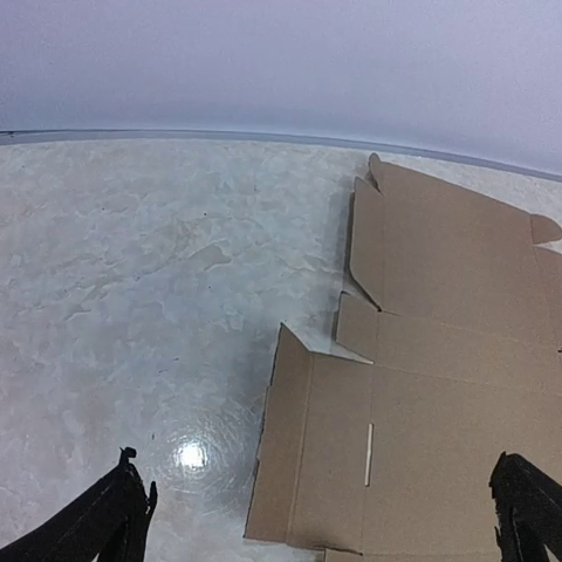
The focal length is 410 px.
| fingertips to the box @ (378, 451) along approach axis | 186 mm. |
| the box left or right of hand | Right. |
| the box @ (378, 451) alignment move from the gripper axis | Right: 58 mm, down: 206 mm. |
